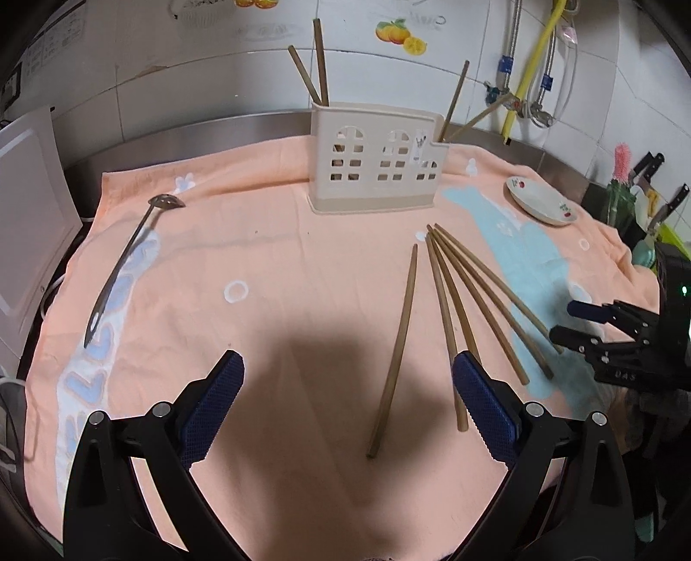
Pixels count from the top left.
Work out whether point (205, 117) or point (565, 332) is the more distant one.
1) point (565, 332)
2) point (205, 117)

2) point (205, 117)

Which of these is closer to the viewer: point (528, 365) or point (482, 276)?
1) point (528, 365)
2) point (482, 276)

1) point (528, 365)

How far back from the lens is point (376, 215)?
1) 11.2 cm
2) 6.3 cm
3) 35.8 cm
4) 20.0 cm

3) 35.8 cm

